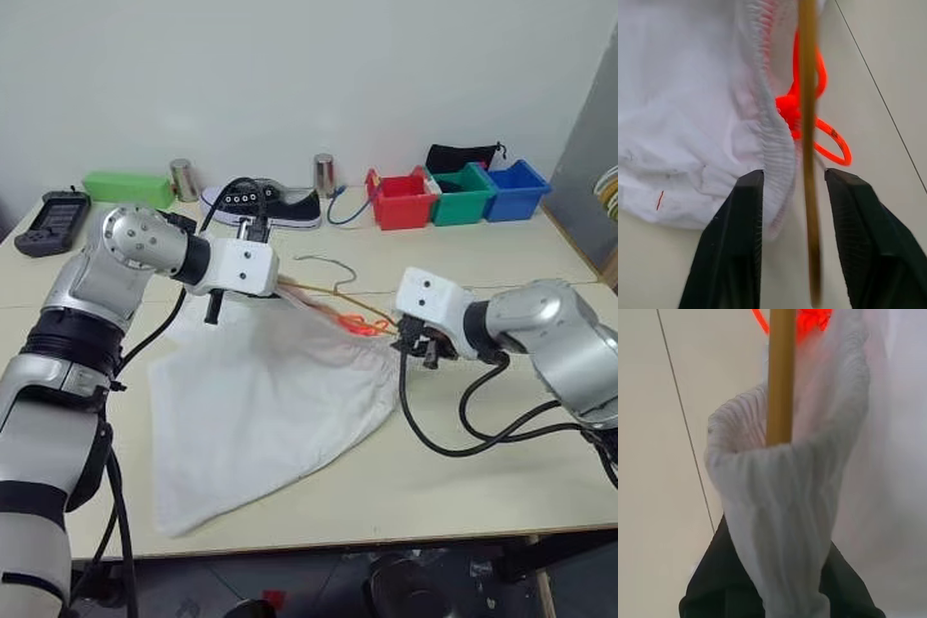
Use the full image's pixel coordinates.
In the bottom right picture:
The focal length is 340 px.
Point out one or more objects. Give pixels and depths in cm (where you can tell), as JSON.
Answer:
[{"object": "shorts", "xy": [790, 558], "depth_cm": 6.6}, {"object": "wire hanger", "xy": [782, 361]}]

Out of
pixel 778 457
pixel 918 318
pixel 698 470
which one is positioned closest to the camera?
pixel 778 457

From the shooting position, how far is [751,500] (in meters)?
0.07

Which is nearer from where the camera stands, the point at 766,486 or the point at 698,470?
the point at 766,486

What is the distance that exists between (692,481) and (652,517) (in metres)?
0.07

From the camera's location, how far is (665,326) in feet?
1.06

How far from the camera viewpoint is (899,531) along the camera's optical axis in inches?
7.51

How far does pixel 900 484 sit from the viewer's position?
0.19 meters

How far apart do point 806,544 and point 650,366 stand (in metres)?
0.32

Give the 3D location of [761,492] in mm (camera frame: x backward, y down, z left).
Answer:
(-66, 6, 2)

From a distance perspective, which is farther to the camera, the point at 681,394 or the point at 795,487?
the point at 681,394

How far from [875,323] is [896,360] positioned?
0.03m

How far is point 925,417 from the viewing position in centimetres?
18.6

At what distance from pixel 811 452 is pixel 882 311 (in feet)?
0.54

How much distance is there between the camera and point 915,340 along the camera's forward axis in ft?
0.62

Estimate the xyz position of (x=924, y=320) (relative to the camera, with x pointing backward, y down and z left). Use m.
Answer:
(-0.187, -0.075, -0.079)

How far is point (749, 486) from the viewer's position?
6.6 centimetres

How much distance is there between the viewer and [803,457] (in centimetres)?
6.7
